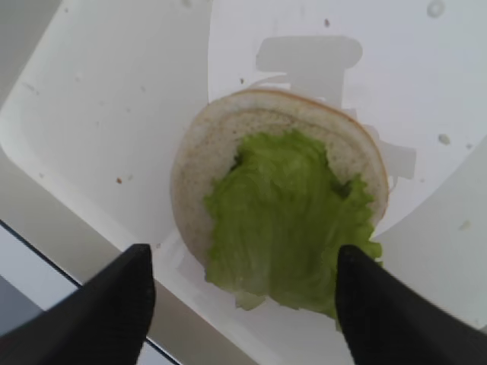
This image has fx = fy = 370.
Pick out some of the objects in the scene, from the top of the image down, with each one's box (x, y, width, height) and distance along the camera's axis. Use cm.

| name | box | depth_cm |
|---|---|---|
| white tray | [0, 0, 487, 365] | 16.9 |
| round bread slice | [170, 89, 218, 177] | 15.2 |
| green lettuce leaf | [205, 131, 177, 188] | 14.4 |

